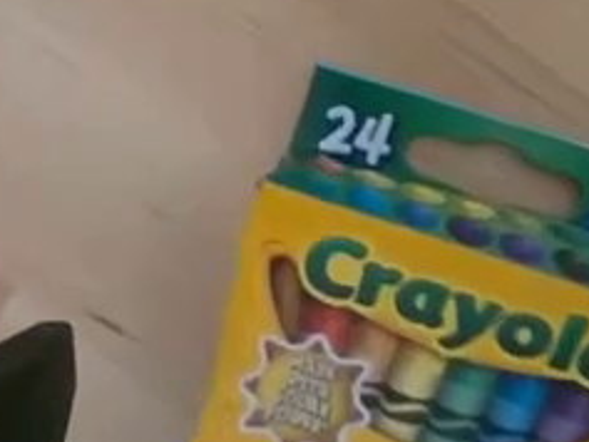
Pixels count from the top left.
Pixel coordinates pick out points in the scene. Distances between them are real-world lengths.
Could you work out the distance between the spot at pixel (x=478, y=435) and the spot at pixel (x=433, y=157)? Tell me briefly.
approx 5.0 centimeters
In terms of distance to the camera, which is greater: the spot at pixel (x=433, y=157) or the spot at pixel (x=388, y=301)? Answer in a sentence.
The spot at pixel (x=433, y=157) is more distant.
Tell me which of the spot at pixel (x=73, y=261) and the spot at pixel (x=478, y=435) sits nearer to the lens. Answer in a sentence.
The spot at pixel (x=478, y=435) is closest.
